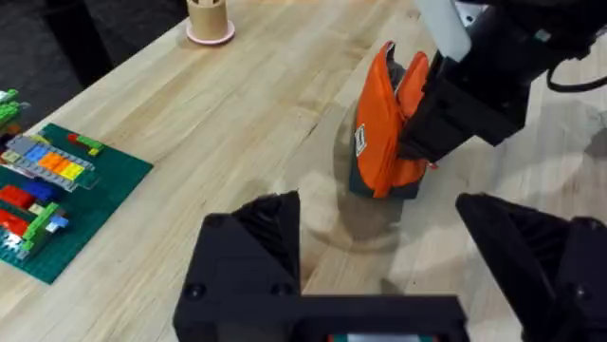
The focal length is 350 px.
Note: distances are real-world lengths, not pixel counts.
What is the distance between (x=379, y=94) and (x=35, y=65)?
2.036 metres

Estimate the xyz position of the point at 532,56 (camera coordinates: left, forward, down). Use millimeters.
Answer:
(-140, 208, -71)

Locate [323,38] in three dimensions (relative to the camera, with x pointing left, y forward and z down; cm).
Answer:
(-4.0, 60.4, -23.7)

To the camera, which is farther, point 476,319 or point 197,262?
point 476,319

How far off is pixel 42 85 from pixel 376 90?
1.863 meters

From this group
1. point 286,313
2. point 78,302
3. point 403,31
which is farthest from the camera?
point 403,31

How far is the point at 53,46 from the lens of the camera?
72.43 inches

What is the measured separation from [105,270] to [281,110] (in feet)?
0.953

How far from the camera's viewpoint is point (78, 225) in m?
0.368

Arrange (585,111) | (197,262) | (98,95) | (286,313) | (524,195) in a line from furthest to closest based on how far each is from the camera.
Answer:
(585,111)
(98,95)
(524,195)
(197,262)
(286,313)

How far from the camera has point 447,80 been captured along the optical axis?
228mm

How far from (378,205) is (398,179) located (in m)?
0.062

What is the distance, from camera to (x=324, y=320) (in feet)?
0.289

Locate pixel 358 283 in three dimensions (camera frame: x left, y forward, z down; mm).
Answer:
(-59, 353, 111)

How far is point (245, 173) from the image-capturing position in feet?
1.394

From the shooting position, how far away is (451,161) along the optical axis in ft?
1.496

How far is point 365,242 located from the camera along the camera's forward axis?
38.0 cm

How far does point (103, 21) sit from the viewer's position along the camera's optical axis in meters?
1.991

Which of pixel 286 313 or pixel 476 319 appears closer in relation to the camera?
pixel 286 313

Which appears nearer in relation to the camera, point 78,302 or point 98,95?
point 78,302

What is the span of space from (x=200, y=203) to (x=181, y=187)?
3.3cm

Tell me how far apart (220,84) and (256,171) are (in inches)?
6.80

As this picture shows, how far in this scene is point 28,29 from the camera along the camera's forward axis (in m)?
1.920
